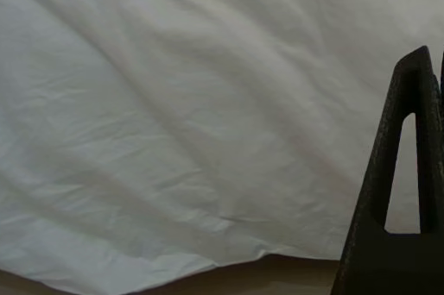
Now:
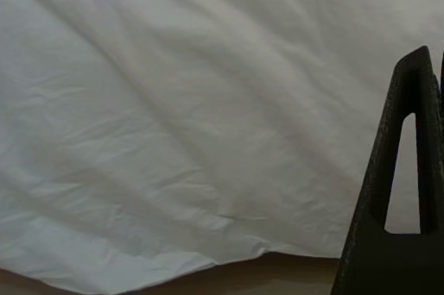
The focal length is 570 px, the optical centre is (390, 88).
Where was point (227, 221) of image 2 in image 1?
[228, 223]
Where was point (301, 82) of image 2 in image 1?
[302, 84]
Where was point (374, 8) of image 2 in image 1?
[375, 10]
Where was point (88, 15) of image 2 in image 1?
[90, 18]
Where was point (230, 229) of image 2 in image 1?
[231, 231]
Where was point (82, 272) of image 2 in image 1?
[83, 273]
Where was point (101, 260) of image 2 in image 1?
[102, 261]
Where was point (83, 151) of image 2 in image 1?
[84, 152]
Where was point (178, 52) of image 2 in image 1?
[179, 54]
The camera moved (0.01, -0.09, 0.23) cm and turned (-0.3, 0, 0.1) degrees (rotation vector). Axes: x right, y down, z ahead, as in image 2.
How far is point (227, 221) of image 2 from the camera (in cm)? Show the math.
In image 1: (228, 223)
Lens distortion: small
Without the rotation = (228, 223) rotated by (0.3, 0, -0.1) degrees = (228, 220)
Parallax in x = 228 - 227 = 1 px, too small to triangulate
Depth: about 61.6 cm
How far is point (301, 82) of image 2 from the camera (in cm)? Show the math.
In image 1: (302, 84)
Lens distortion: small
Without the rotation = (302, 84) rotated by (0.3, 0, -0.1) degrees = (302, 81)
Parallax in x = 302 - 301 = 1 px, too small to triangulate
Depth: about 53.0 cm
